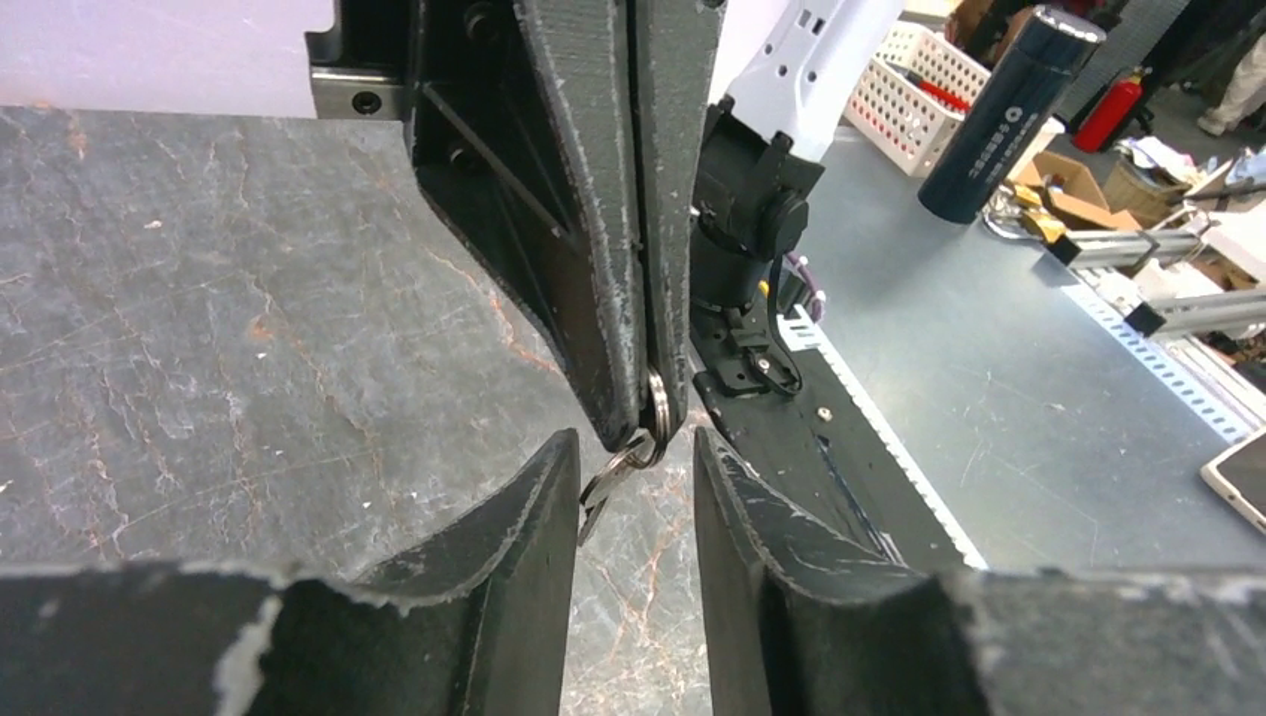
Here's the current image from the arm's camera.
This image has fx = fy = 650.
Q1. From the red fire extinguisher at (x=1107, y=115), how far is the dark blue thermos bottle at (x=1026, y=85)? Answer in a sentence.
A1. Measured point to point, the red fire extinguisher at (x=1107, y=115) and the dark blue thermos bottle at (x=1026, y=85) are 3359 millimetres apart.

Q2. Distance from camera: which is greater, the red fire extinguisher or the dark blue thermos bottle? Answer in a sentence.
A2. Of the red fire extinguisher and the dark blue thermos bottle, the camera is farther from the red fire extinguisher.

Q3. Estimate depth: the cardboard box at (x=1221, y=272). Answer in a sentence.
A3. From where the picture was taken, the cardboard box at (x=1221, y=272) is about 806 millimetres away.

